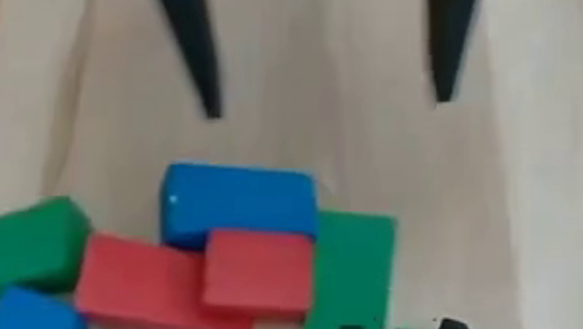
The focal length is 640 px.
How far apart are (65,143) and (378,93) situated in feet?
0.458

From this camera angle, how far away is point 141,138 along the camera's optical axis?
287 millimetres

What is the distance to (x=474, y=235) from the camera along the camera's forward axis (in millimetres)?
256

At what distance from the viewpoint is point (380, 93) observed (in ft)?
0.959

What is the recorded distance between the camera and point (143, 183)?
0.276 meters

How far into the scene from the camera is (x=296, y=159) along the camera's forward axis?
27.8cm

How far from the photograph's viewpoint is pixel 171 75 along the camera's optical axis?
30.2cm

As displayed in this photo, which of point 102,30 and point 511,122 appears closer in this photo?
point 511,122

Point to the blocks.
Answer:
(157, 282)

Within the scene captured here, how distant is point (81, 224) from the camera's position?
254 millimetres

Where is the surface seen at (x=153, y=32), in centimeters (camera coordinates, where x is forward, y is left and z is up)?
(31.5, 6.4, 6.1)

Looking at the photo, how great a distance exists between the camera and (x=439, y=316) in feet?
0.790

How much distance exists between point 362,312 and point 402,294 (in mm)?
24

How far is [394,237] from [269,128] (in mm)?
83

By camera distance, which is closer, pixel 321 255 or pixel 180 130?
pixel 321 255

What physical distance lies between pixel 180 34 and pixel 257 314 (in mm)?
109

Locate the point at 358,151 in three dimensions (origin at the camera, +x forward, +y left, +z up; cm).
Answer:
(27.8, -3.0, 0.5)

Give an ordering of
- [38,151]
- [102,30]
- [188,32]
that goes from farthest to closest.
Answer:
[102,30] > [38,151] > [188,32]
